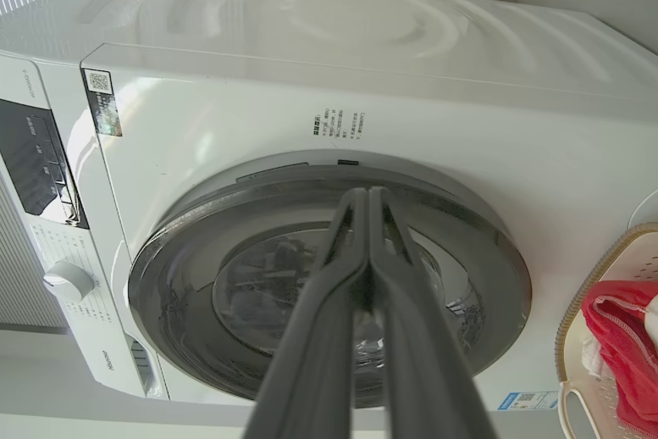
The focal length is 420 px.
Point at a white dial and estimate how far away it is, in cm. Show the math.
Position in the image: (68, 280)
Endpoints: (52, 266), (83, 297)
Size in the image = √((83 − 52)² + (297 − 266)²) = 44 px
True size ≈ 5.1 cm
Distance from the camera = focal length × true size / size in the image = 420 × 5.1 / 44 = 48.7 cm
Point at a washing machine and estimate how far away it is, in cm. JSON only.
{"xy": [203, 94], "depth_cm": 37.1}
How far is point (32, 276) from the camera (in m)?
1.929
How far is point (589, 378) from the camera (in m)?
0.549
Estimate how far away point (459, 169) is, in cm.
42.0
